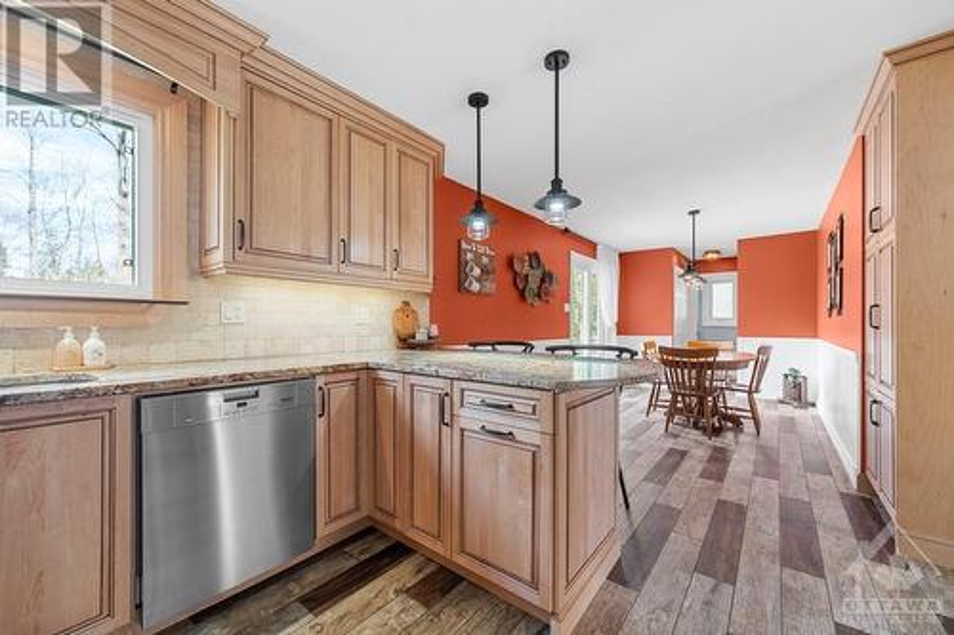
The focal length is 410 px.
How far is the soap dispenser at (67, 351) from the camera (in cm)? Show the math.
Opposite edges: (68, 326), (68, 370)
Actual size ≈ 17.4 cm
Size in the image = 370 − 326 = 44 px
Depth = focal length × actual size / size in the image = 410 × 17.4 / 44 = 162.1 cm
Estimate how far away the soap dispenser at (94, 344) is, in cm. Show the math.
Opposite edges: (93, 326), (95, 368)
Actual size ≈ 17.2 cm
Size in the image = √((95 − 93)² + (368 − 326)²) = 42 px
Depth = focal length × actual size / size in the image = 410 × 17.2 / 42 = 167.9 cm
